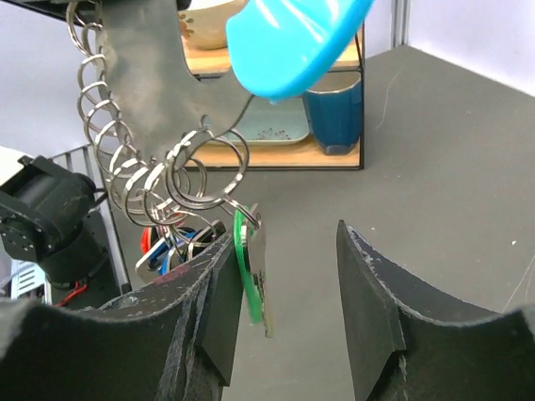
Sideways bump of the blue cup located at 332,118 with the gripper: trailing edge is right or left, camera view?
Left.
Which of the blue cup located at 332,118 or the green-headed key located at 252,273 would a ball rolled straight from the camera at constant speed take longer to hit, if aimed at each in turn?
The blue cup.
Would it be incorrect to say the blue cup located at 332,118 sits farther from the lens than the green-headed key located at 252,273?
No.
